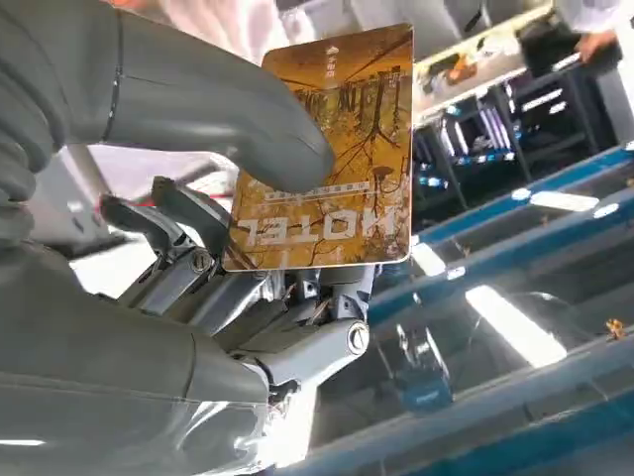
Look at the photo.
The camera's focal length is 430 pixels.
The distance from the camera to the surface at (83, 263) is 121cm.
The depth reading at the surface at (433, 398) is 204cm.
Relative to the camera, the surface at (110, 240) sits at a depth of 136cm.
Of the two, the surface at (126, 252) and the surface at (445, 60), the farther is the surface at (445, 60).
